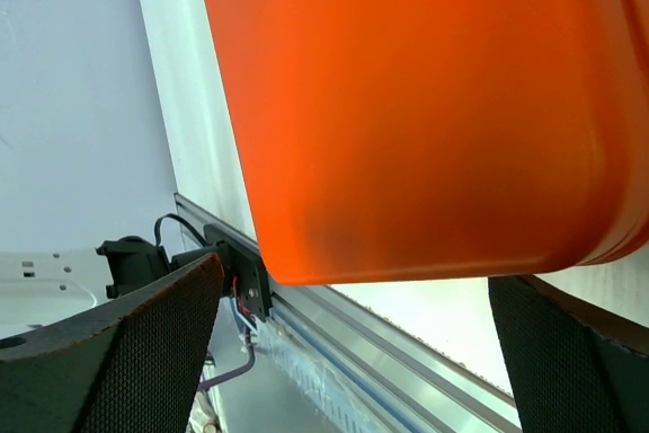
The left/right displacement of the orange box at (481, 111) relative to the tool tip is 3 centimeters to the right.
